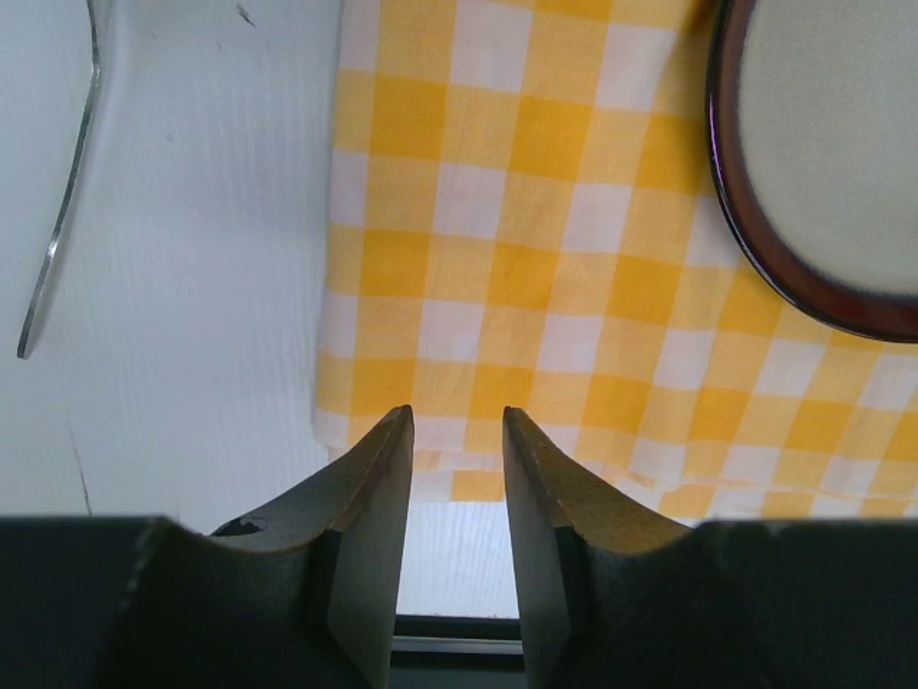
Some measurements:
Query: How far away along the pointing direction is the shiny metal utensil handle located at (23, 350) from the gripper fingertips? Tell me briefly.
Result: 6.3 centimetres.
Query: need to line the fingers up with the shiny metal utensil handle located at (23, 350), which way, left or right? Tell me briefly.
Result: Confirmed: left.
